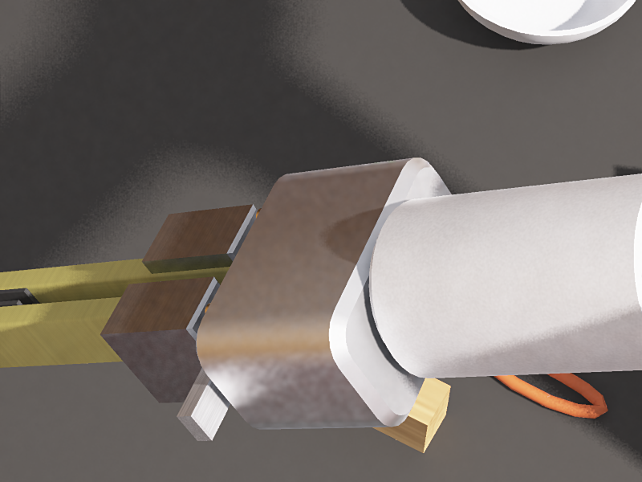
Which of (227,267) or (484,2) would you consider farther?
(484,2)

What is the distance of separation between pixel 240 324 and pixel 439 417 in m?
0.315

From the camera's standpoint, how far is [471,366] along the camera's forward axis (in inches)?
17.62

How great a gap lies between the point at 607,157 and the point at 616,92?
0.038m

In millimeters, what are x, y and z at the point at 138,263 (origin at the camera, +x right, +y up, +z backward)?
(-52, -6, -529)

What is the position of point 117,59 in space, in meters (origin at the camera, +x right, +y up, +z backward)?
(-0.096, 0.085, -0.875)

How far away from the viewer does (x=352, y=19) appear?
89.0 centimetres

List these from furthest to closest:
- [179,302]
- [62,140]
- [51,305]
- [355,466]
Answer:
[62,140] → [355,466] → [51,305] → [179,302]

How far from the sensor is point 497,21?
851 mm

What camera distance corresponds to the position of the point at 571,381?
2.572 ft

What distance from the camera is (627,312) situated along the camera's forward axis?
1.346 ft

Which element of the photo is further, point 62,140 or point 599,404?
point 62,140

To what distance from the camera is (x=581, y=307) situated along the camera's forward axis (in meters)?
0.417

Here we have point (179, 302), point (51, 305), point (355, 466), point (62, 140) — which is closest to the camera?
point (179, 302)

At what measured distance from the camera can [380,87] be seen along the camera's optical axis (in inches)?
34.22

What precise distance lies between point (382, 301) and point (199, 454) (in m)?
0.335

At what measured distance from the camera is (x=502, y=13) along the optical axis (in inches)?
34.99

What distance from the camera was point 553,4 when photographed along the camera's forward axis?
89.2 centimetres

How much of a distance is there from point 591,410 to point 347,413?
13.13 inches

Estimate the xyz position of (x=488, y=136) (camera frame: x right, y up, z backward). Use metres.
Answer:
(0.077, 0.048, -0.856)

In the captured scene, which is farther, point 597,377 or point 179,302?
point 597,377

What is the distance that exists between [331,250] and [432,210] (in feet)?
0.099

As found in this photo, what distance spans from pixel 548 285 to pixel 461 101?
452mm
